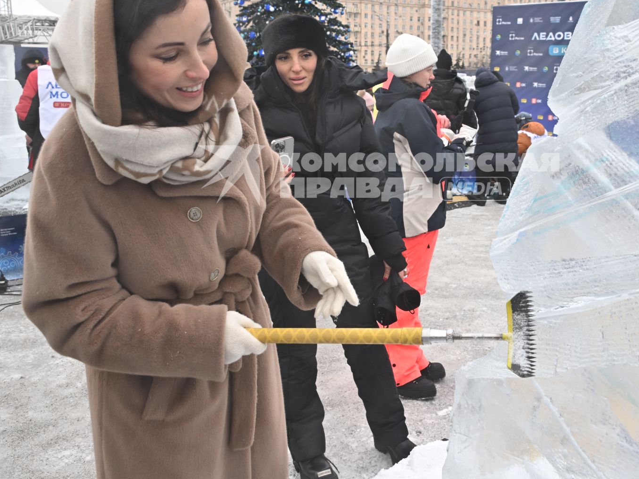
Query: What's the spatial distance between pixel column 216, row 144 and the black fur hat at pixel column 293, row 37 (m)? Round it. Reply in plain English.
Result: I get 0.9 metres.
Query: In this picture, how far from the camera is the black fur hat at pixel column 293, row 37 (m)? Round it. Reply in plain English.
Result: It's about 2.3 metres away.
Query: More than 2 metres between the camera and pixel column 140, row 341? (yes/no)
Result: no
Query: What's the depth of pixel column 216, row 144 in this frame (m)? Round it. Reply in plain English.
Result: About 1.4 metres from the camera.
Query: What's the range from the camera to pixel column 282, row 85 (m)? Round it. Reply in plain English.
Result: About 2.3 metres.
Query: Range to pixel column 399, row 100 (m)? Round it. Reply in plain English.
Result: About 3.0 metres.
